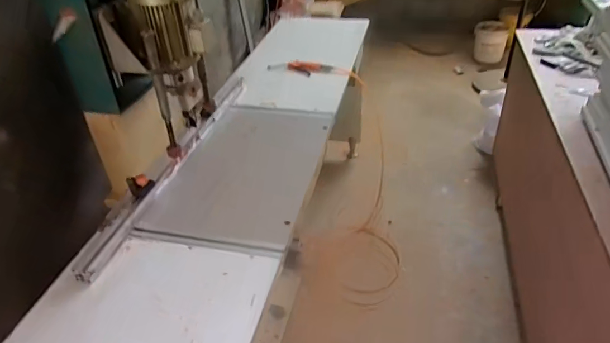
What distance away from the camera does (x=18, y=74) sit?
1.090 m

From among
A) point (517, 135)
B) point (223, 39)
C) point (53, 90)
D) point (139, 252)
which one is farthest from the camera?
point (223, 39)

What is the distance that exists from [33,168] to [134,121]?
28.9cm

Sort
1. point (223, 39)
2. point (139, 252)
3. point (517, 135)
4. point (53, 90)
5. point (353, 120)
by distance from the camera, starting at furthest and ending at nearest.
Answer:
point (353, 120)
point (223, 39)
point (517, 135)
point (53, 90)
point (139, 252)

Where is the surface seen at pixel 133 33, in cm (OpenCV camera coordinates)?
(-40.9, -32.9, 105.6)

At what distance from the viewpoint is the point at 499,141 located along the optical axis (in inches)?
94.12

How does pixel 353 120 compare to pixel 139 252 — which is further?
pixel 353 120

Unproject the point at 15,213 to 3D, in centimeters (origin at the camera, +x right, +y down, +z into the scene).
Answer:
(-74.6, 10.7, 114.4)

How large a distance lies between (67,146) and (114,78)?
0.306 m

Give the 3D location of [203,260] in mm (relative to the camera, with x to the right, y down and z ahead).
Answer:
(-236, 205, 1027)

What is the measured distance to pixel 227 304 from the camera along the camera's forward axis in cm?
93.5

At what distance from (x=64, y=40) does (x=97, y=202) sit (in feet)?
1.708

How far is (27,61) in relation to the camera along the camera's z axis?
3.613ft

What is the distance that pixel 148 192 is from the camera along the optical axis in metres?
1.157

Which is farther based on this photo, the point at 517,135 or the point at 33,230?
the point at 517,135

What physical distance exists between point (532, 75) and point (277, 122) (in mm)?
1029

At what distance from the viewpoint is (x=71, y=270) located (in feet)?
3.224

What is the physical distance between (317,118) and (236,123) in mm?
266

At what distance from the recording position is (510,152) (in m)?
2.134

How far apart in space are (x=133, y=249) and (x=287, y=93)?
0.817 m

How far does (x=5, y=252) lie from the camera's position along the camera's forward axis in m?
1.127

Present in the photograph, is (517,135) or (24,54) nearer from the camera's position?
(24,54)

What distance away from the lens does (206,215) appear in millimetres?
1203
